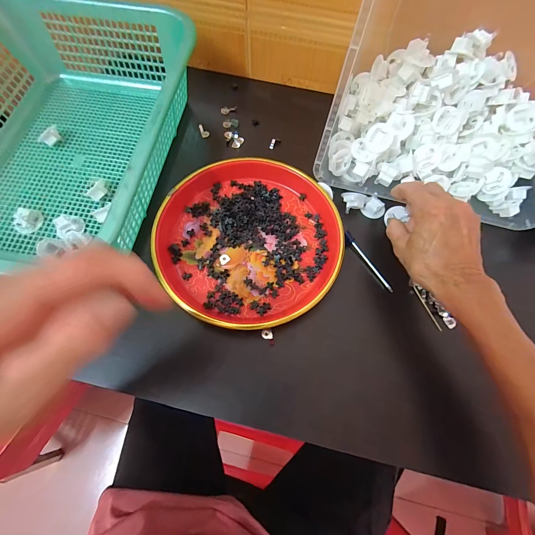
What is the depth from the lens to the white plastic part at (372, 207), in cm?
37.3
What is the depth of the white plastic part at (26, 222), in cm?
34.2
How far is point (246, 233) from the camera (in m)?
0.330
